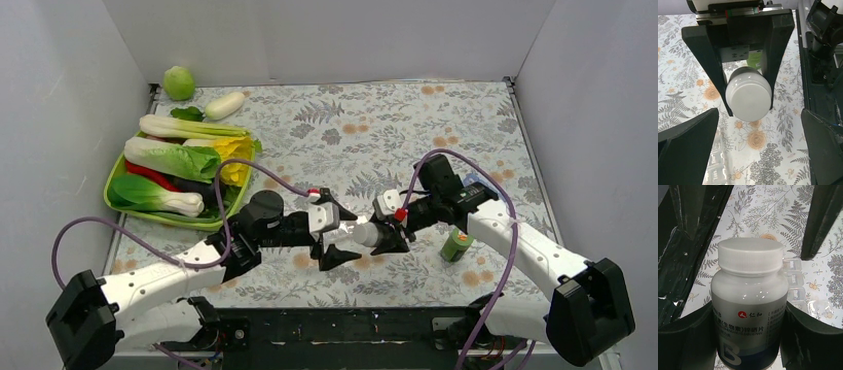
| lateral gap to the cap at [749, 97] | 9 mm left |
